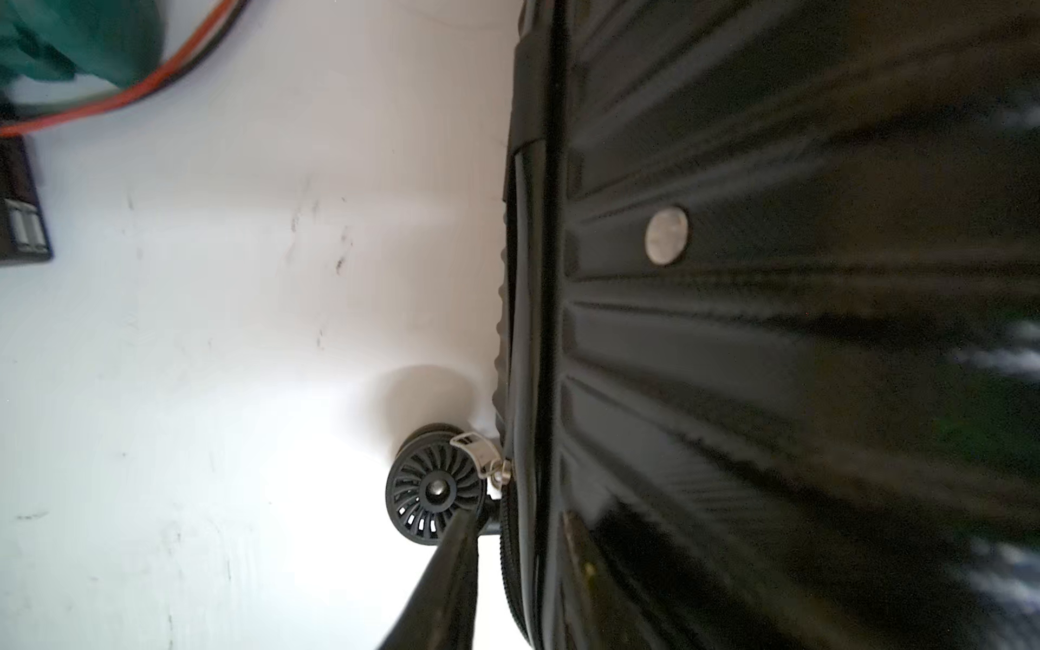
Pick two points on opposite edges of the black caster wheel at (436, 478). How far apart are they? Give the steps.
True span ≈ 5.1 cm
Endpoints: (389, 517), (467, 454)
Apparent span = √((467 - 389)² + (517 - 454)²) = 100 px
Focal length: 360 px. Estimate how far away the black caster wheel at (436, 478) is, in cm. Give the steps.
Distance from the camera = focal length × true span / apparent span = 360 × 5.1 / 100 = 18.4 cm
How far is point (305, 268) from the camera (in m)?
0.199
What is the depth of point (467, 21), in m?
0.212
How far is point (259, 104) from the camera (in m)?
0.187
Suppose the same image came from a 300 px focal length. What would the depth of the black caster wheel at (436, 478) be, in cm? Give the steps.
Distance from the camera = focal length × true span / apparent span = 300 × 5.1 / 100 = 15.3 cm
